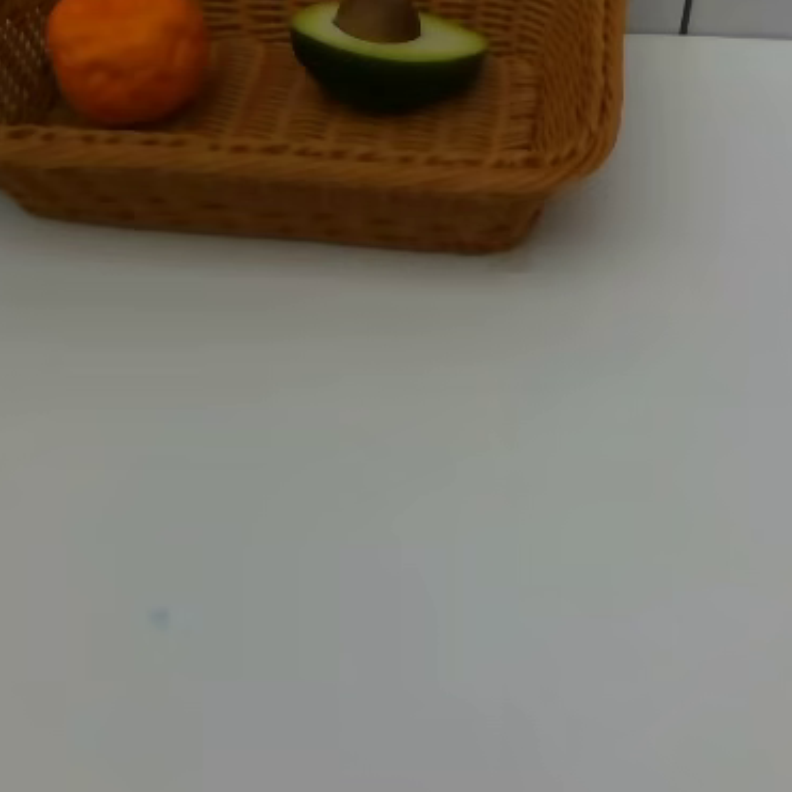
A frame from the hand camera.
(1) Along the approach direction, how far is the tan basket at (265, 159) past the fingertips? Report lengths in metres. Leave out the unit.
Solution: 0.393
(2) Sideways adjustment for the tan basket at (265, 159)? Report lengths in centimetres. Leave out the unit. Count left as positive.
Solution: 3.1
